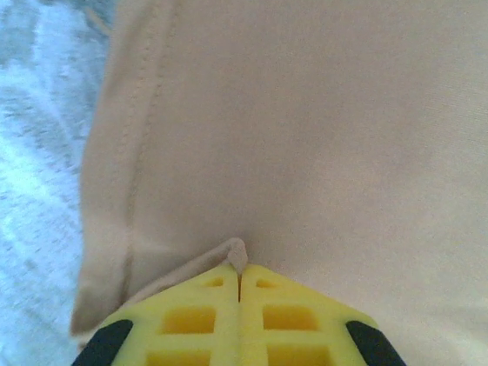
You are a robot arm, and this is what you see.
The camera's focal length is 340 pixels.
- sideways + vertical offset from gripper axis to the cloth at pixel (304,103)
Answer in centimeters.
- 1.9 centimeters to the right, 4.3 centimeters up
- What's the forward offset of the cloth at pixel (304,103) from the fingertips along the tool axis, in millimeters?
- about 28 millimeters
